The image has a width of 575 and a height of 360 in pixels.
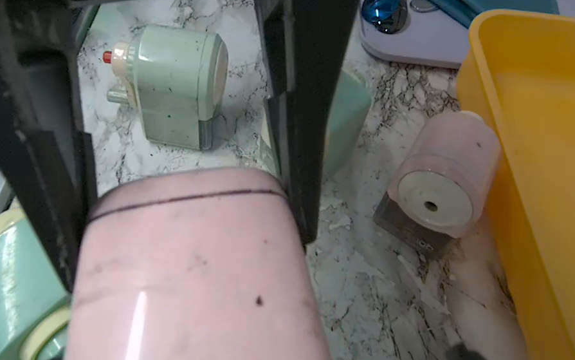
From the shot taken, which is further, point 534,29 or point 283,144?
point 534,29

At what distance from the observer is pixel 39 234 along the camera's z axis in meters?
0.103

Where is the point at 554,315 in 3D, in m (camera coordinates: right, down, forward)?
(0.152, 0.071, 0.265)

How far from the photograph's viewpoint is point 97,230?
101 millimetres

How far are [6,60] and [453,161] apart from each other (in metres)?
0.259

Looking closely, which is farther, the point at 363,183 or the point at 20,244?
the point at 363,183

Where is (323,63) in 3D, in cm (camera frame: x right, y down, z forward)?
(0.8, -2.4, 9.5)

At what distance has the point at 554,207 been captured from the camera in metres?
0.392

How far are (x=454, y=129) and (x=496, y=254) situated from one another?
117 mm

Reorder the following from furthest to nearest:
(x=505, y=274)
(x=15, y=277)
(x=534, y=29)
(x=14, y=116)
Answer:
1. (x=534, y=29)
2. (x=505, y=274)
3. (x=15, y=277)
4. (x=14, y=116)

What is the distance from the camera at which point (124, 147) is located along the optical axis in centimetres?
35.8

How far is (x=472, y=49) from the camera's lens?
38.2 centimetres

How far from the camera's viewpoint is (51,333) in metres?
0.204

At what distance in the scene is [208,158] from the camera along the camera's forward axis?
1.208 ft

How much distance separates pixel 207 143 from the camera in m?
0.362

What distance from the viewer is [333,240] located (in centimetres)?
34.7

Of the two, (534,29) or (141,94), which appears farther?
(534,29)

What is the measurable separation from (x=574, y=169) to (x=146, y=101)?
1.277 ft

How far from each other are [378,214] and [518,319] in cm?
11.7

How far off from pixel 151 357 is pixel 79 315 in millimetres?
20

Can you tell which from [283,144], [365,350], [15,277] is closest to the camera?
[283,144]

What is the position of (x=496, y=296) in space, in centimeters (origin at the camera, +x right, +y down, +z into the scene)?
(15.3, 7.8, 33.8)

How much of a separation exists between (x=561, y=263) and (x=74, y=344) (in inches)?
14.99
